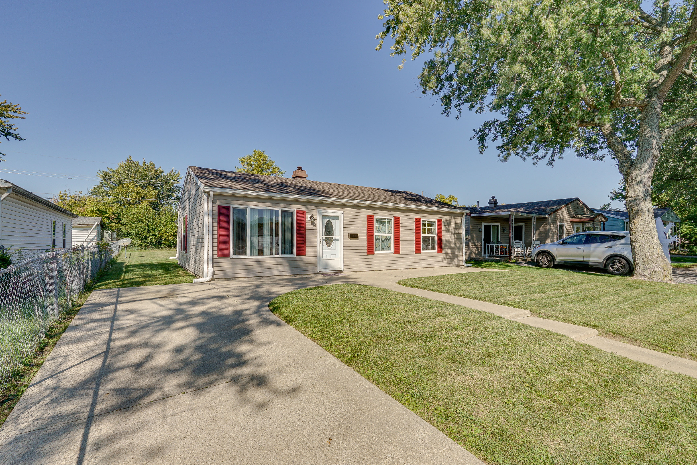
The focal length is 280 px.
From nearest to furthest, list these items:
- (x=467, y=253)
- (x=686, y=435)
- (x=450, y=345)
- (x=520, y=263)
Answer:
(x=686, y=435) < (x=450, y=345) < (x=520, y=263) < (x=467, y=253)

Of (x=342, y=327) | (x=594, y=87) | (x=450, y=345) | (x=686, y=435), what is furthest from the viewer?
(x=594, y=87)

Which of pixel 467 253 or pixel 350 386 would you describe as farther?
pixel 467 253

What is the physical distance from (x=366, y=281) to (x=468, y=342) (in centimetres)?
496

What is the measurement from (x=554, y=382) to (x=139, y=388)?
382cm

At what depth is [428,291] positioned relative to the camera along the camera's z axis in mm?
6672

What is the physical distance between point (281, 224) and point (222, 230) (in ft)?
5.99

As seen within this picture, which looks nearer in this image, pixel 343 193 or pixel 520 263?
pixel 343 193

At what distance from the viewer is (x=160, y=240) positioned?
2558cm

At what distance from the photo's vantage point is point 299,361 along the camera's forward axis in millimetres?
3107

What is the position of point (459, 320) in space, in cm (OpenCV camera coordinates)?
(167, 132, 422)

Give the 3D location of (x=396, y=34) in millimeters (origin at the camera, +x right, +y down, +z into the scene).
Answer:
(1649, -6761, 9586)

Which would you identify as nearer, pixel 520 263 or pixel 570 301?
pixel 570 301

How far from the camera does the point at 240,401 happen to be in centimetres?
237

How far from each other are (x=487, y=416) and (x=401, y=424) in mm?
669

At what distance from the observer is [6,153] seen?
13.8 m

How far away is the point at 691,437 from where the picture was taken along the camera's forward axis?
75.4 inches

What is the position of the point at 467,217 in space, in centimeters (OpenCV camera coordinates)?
(721, -93, 1706)

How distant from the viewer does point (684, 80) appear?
11.2 m

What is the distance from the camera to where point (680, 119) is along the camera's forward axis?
41.4 ft

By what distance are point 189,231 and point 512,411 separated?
12078 mm

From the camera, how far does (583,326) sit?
4312 mm

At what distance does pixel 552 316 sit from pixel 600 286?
423cm
